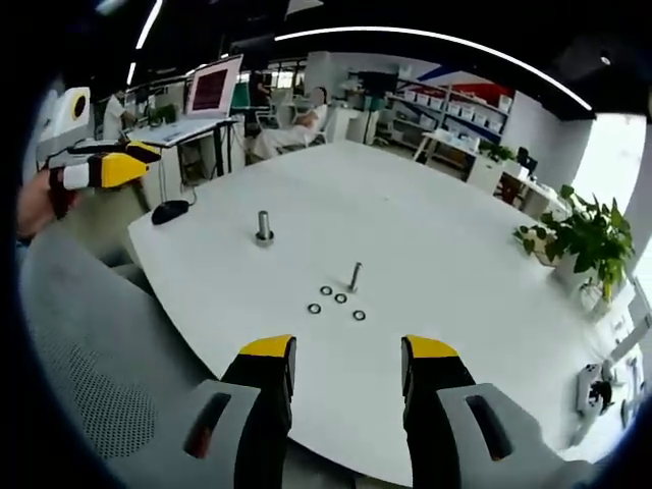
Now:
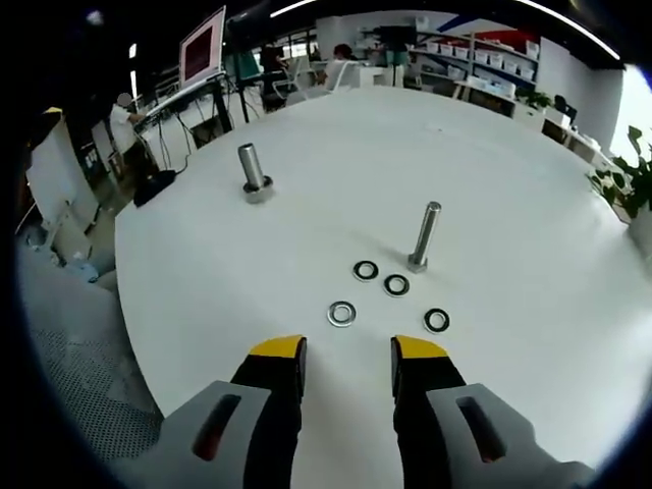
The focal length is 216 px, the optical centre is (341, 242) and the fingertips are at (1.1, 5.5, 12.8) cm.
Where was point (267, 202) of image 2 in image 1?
[269, 247]
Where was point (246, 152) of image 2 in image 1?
[263, 217]
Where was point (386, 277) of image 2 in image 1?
[336, 295]
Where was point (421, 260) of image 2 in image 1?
[353, 288]
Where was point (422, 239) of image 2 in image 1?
[353, 278]
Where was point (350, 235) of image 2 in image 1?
[320, 271]
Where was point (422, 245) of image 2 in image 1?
[353, 281]
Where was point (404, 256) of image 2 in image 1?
[346, 285]
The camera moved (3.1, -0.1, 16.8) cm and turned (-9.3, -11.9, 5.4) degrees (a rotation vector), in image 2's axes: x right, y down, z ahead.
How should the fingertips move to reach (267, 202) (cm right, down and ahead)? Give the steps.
In image 1: (269, 247)
Lens distortion: small
Without the rotation = (269, 247) rotated by (9.3, 11.9, -5.4) degrees = (315, 217)
Disparity in x = 315 - 267 = 48 px
Pixels from centre = 315 - 341 = -26 px
Depth = (focal length × move right - pixels from centre × move ahead) / disparity = (216 × 3.1 - (-26) × 16.8) / 48 = (669.6 - (-436.8)) / 48 = 1106.4 / 48 = 23.1 cm
Right of the camera ≈ -8.4 cm
Down from the camera ≈ -4.5 cm
Offset = (right, down, depth) - fingertips = (-8.4, -4.5, 23.1) - (1.1, 5.5, 12.8) = (-9.5, -10.0, 10.3) cm
Would closing now pinch that exact spot? no
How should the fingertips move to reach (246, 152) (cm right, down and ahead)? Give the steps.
In image 1: (263, 217)
Lens distortion: too large to triangulate
Depth by eye ≈ 18.9 cm
Right of the camera ≈ -9.7 cm
Down from the camera ≈ -9.1 cm
Offset = (right, down, depth) - fingertips = (-9.7, -9.1, 18.9) - (1.1, 5.5, 12.8) = (-10.8, -14.6, 6.1) cm
Would closing now pinch that exact spot? no
